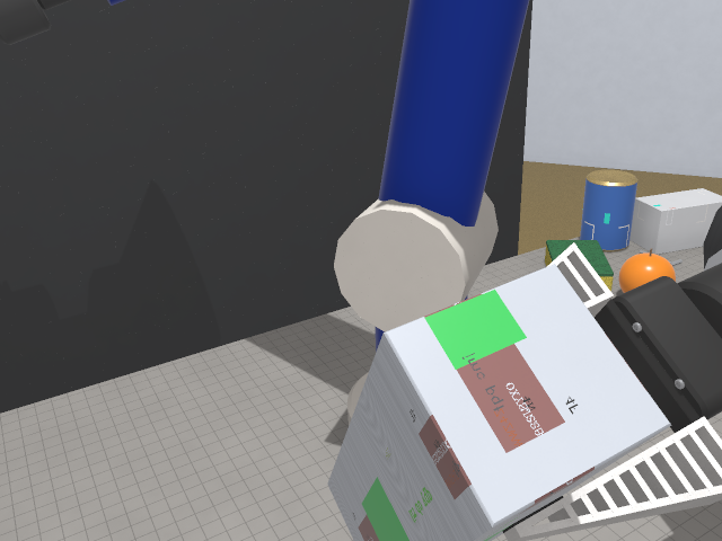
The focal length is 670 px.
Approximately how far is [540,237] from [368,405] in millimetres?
2717

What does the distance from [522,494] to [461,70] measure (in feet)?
1.095

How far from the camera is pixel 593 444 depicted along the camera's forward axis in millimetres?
209

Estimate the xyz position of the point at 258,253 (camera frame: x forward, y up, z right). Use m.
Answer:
(1.185, 0.031, -0.179)

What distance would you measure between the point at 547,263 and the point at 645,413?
0.755 meters

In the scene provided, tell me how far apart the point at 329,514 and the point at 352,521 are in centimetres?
21.5

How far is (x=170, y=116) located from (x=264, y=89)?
0.156 m

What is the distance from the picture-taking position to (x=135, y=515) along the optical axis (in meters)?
0.566

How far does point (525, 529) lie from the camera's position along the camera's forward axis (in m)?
0.279

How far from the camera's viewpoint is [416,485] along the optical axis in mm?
240

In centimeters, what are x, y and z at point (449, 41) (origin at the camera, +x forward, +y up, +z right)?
(45.2, 15.6, 6.0)

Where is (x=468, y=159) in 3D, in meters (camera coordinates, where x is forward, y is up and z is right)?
(0.495, 0.083, 0.080)

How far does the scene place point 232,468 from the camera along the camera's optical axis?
2.008 feet

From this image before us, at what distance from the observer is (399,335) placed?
0.220m

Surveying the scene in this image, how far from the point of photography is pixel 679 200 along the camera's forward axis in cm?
99.5

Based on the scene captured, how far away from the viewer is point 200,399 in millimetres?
711

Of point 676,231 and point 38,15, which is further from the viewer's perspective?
point 676,231

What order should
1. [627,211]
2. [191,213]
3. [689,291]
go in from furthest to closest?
1. [191,213]
2. [627,211]
3. [689,291]

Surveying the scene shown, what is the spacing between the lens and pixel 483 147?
0.496m

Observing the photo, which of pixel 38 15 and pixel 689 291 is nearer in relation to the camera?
pixel 689 291

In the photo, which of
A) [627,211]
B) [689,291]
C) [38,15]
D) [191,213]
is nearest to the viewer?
[689,291]

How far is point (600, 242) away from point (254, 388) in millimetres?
575
